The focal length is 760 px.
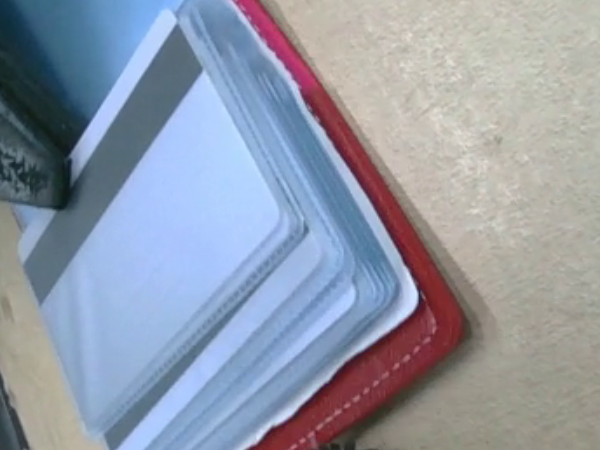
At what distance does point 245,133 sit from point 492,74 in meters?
0.047

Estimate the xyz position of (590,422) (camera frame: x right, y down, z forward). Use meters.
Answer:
(0.048, 0.033, 0.119)

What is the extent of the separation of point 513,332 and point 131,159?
0.299ft

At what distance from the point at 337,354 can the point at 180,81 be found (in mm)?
64

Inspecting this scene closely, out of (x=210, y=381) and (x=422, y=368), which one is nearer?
(x=422, y=368)

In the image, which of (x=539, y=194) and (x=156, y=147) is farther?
(x=156, y=147)

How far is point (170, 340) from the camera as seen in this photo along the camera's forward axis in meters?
0.163

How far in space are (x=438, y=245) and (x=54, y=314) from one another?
10.4 centimetres

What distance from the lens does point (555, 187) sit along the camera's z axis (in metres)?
0.122

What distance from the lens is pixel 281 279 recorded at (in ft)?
0.467

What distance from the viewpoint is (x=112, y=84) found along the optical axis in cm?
18.2

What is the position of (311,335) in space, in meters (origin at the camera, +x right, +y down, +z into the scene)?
(0.002, 0.021, 0.140)

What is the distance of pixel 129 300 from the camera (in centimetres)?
17.2

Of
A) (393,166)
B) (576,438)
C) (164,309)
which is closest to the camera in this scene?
(576,438)

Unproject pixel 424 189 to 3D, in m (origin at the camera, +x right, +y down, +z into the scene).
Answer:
(0.023, -0.006, 0.138)

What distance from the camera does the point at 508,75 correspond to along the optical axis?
127 millimetres

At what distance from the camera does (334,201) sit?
0.139 meters

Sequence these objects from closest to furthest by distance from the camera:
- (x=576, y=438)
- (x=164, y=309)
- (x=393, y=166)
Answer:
(x=576, y=438)
(x=393, y=166)
(x=164, y=309)

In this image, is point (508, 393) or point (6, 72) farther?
point (6, 72)

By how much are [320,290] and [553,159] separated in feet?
0.152

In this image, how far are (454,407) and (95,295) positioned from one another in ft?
0.296

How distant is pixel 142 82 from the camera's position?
0.167 meters

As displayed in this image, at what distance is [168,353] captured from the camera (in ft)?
0.538
